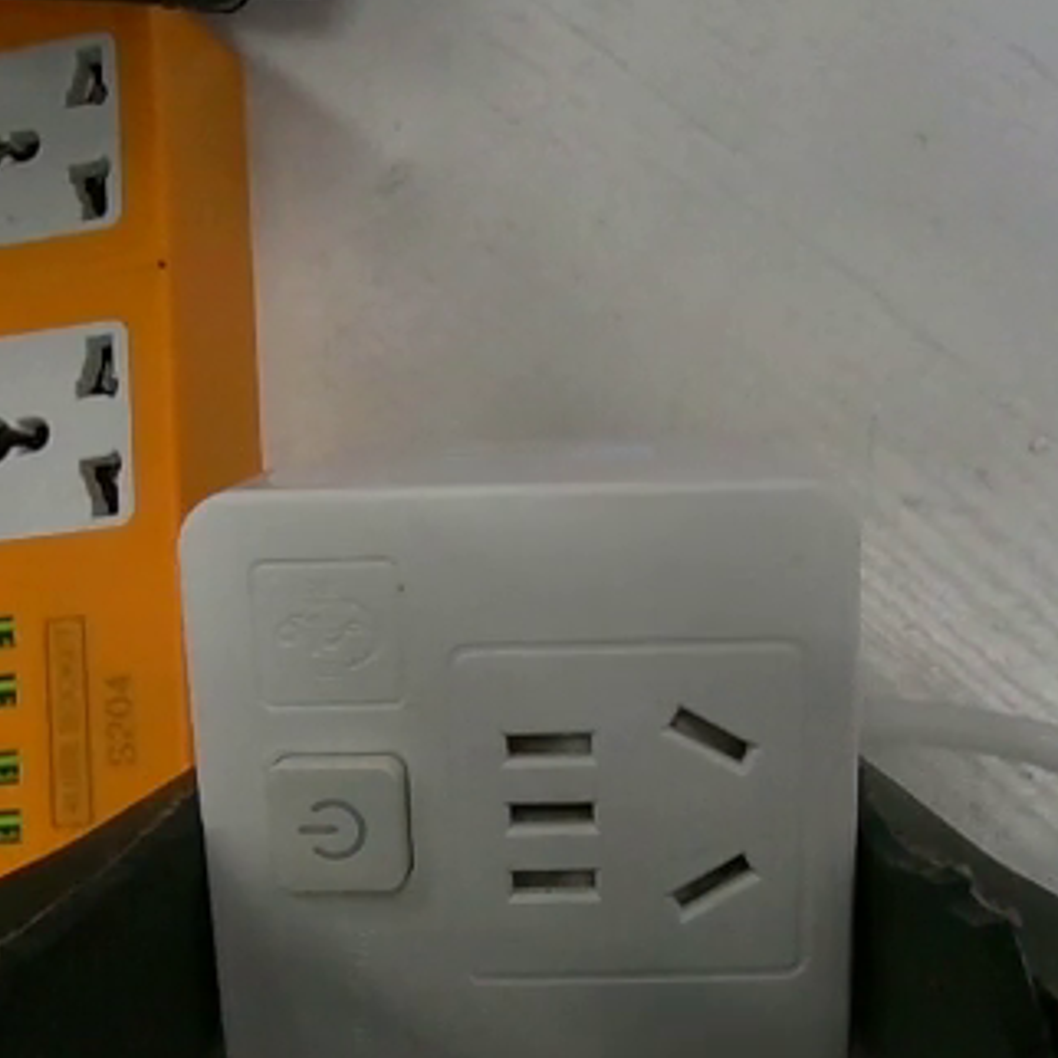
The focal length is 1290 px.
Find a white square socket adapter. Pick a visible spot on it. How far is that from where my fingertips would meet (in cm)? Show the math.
Where the fingertips would meet: at (547, 781), depth ~ 14.9 cm
White square socket adapter: at (524, 698), depth ~ 11.1 cm
Forward = object depth - fingertip depth = 11.1 - 14.9 = -3.8 cm
Right of the fingertips ~ 0.0 cm
Down from the fingertips ~ -1.1 cm
Straight-line distance = sqrt(forward**2 + right**2 + down**2) = sqrt((-3.8)**2 + 0.0**2 + (-1.1)**2) = 4.0 cm
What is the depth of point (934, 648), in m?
0.208
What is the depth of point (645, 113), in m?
0.224
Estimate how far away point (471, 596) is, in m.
0.110
